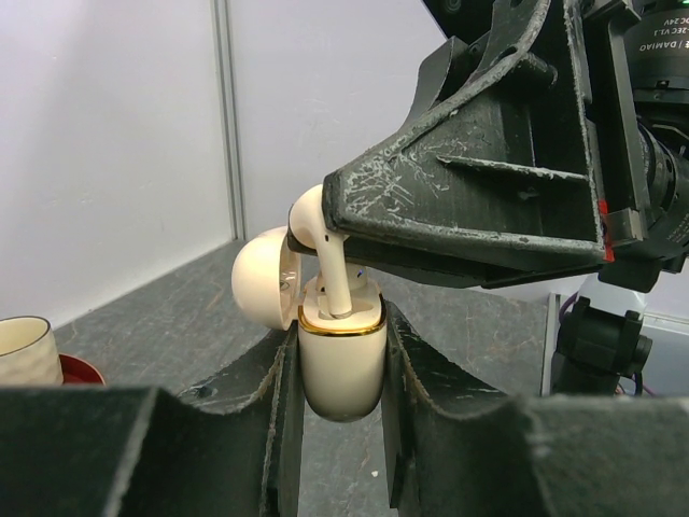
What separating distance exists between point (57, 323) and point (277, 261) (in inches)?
29.26

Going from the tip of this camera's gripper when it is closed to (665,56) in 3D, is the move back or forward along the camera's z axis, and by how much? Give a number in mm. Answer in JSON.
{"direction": "forward", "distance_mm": 32}

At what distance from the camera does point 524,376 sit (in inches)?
23.01

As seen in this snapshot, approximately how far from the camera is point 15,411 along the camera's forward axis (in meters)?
0.03

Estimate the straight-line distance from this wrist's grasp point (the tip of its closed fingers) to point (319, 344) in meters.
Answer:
0.05

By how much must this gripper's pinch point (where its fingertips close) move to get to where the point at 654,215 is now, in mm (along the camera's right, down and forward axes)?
(127, -37, 23)

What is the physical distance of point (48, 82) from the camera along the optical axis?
616mm

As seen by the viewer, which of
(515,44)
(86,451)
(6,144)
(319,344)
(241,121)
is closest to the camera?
(86,451)

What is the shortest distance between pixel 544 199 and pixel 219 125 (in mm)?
936

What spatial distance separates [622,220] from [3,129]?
2.432 ft

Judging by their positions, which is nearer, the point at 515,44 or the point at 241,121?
the point at 515,44

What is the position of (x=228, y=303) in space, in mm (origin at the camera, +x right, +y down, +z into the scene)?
(-216, 75, 747)

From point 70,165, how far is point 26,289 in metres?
0.20

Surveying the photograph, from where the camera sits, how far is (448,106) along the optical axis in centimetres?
11.3

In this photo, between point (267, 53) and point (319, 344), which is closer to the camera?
point (319, 344)

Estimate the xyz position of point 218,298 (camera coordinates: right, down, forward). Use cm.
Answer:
(-23.9, 6.9, 75.8)

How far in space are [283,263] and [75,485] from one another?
78mm

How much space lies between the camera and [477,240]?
105 millimetres

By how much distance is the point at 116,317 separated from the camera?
2.289ft

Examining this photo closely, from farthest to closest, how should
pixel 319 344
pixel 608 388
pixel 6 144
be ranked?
1. pixel 6 144
2. pixel 608 388
3. pixel 319 344

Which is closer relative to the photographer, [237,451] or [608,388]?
[237,451]

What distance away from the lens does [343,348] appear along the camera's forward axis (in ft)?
0.33

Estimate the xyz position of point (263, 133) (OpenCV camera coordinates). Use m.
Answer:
(-0.195, -0.285, 0.940)

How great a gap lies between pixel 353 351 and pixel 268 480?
0.124ft

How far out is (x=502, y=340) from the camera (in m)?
0.66

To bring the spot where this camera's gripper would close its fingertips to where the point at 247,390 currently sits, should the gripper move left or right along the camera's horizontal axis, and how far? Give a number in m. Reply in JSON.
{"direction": "left", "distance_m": 0.018}

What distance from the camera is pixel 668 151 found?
0.18 meters
